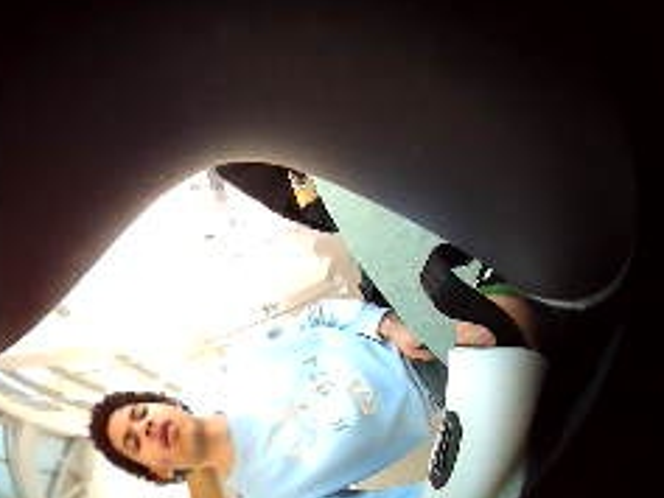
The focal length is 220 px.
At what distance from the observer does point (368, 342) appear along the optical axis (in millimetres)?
491

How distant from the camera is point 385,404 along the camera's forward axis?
1.332 feet

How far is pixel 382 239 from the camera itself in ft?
1.04

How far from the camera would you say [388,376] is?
43.9 cm

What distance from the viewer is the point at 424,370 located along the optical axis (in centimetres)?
44.4

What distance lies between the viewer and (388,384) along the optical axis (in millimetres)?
429

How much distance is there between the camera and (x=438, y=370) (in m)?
0.44

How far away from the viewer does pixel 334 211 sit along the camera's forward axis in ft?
1.25

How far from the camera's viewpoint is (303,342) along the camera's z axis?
551mm
